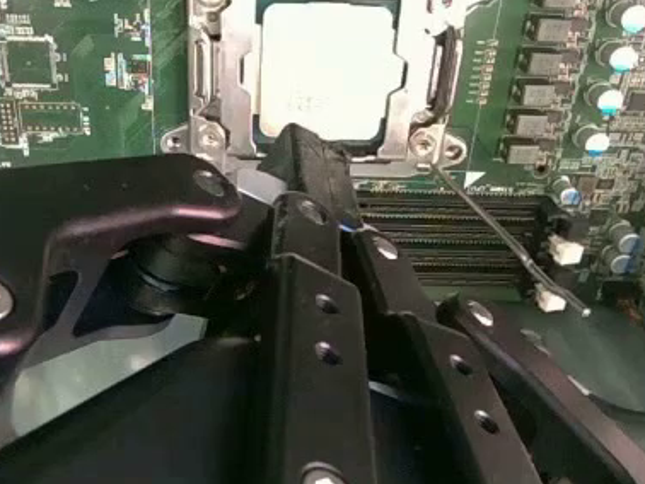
From where the camera is, is the small square silvery-grey cpu the more distant one compared to pixel [354, 449]? Write 1 for yes and 0 for no.

1

Need depth of pixel [345, 467] from the camera. Measure in centimeters. Leave out the unit.

6.9

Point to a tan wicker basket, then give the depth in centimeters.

Not in the image.

How far is pixel [620, 324] from me, looking through this camera? Measure in centimeters. Leave out the unit.

27.0

Does this frame include the green motherboard? Write 1 for yes and 0 for no.

1

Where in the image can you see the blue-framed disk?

Blue-framed disk not found.

